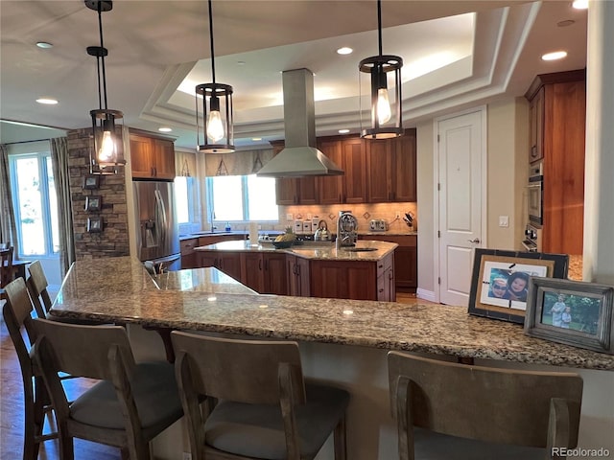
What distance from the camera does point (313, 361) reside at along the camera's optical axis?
168 cm

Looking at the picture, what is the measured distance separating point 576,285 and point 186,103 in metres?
5.09

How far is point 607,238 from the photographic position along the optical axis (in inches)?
52.7

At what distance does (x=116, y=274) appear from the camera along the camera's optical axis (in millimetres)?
2746

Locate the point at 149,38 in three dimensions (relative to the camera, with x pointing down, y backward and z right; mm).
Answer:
(-1155, -2506, -952)

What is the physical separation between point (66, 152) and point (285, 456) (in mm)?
6141

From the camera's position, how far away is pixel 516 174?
15.4ft

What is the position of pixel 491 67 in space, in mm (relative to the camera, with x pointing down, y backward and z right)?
(-1498, -3826, 1701)

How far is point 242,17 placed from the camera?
2221mm

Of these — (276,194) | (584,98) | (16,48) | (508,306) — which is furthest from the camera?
(276,194)

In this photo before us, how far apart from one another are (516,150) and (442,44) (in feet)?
4.82

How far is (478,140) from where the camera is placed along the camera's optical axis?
4.99 m

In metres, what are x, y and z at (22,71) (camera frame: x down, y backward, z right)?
(-1.14, -2.99, -2.05)

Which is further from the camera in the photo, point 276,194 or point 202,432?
point 276,194

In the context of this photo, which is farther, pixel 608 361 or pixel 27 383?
pixel 27 383

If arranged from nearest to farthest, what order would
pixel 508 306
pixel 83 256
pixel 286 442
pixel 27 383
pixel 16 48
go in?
pixel 286 442 < pixel 508 306 < pixel 27 383 < pixel 16 48 < pixel 83 256

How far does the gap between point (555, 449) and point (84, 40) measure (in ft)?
9.61

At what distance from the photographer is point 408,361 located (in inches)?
40.6

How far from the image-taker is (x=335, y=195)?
6.99 meters

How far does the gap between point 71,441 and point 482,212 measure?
4.64 meters

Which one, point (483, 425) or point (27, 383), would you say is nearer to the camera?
point (483, 425)

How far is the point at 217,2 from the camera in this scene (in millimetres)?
2051

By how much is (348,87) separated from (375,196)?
1.82 meters
